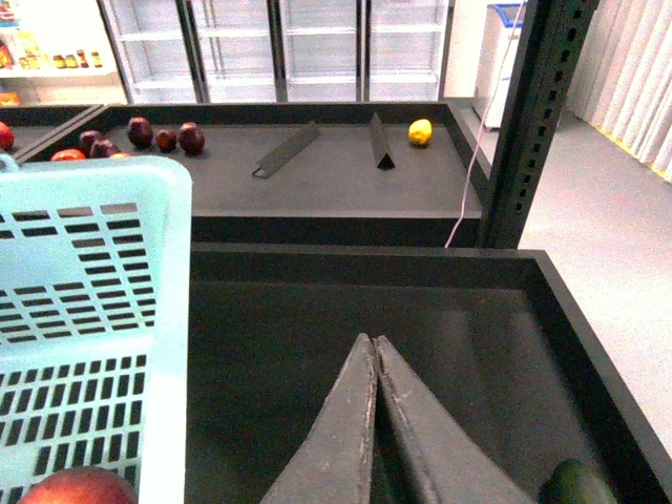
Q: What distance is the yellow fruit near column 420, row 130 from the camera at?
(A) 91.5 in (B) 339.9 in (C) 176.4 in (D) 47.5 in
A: D
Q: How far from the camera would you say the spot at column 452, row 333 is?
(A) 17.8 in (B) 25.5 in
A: B
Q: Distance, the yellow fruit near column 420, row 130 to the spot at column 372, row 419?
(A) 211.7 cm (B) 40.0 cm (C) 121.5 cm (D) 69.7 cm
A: C
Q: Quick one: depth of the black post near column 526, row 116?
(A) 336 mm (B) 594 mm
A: B
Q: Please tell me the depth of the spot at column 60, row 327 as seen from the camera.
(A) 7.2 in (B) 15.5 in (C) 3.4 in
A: B
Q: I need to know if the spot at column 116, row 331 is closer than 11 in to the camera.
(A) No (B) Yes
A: A
